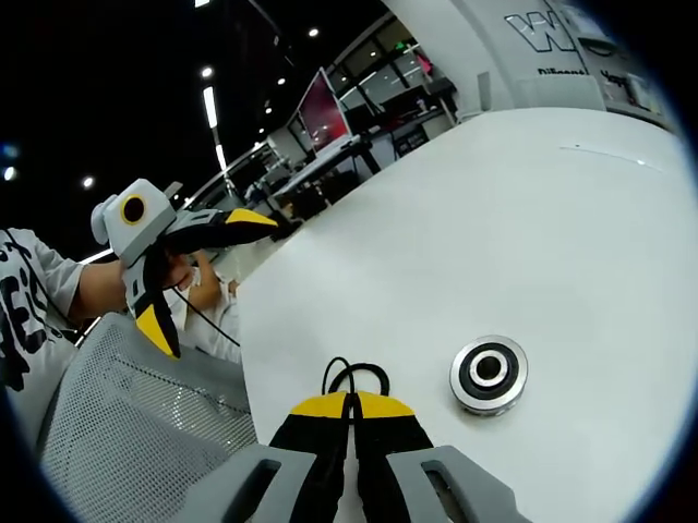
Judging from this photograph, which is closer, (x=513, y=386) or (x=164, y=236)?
(x=513, y=386)

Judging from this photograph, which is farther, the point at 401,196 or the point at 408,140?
the point at 408,140

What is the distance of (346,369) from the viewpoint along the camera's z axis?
0.16 m

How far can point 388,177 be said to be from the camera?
1.637 feet

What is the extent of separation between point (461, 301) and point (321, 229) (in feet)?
1.13

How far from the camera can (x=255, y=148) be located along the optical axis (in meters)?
3.73

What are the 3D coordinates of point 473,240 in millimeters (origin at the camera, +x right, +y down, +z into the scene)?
(114, -35, 192)

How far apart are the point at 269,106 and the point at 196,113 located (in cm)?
152.3

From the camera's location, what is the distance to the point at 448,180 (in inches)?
12.65

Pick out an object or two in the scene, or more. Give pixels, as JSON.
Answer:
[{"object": "ring", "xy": [353, 376]}]

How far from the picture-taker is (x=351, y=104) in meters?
3.04

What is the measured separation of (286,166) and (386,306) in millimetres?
3603

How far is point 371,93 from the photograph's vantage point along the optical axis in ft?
8.93

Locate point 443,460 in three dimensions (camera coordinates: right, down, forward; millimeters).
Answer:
(26, 52, 46)

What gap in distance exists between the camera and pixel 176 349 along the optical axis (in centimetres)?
11.2

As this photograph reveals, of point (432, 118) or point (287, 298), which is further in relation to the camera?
point (432, 118)

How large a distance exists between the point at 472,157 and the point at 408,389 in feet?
1.37

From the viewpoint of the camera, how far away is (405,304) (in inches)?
7.14
